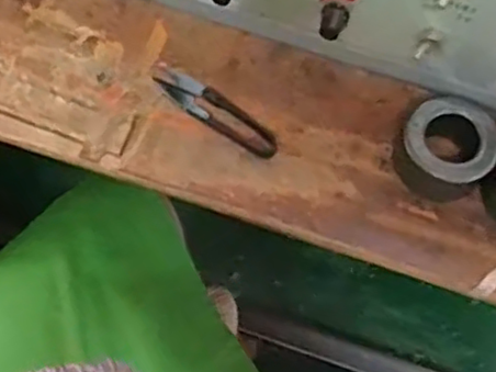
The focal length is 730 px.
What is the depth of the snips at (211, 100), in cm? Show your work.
Edges: (153, 73), (277, 148)
True span ~ 10.1 cm
Span in pixels = sqrt((277 - 153)**2 + (148 - 73)**2) = 145 px
Depth = focal length * true span / span in pixels = 730 * 10.1 / 145 = 50.8 cm
